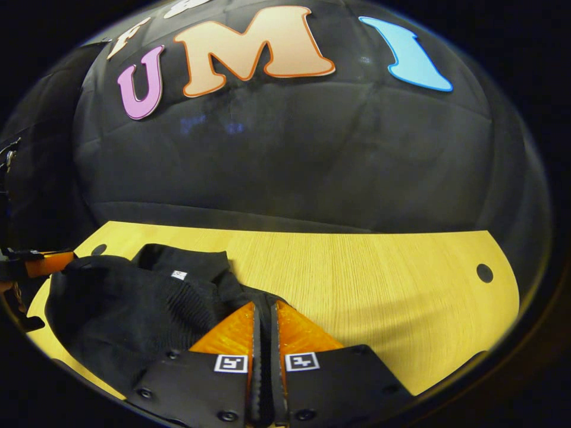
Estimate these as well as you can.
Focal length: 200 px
Point x=284, y=142 is how far from the camera? Tell me briefly.

Close to 40.3 cm.

Tell me whether point x=164, y=118 is closer to the camera than point x=237, y=346. Reply YES or NO.

NO.

depth of point x=221, y=231
Answer in a sentence.

Point x=221, y=231 sits about 37.3 cm away.

Point x=382, y=312 or point x=282, y=85: which one is farther away from the camera? Answer in a sentence.

Point x=282, y=85 is further.

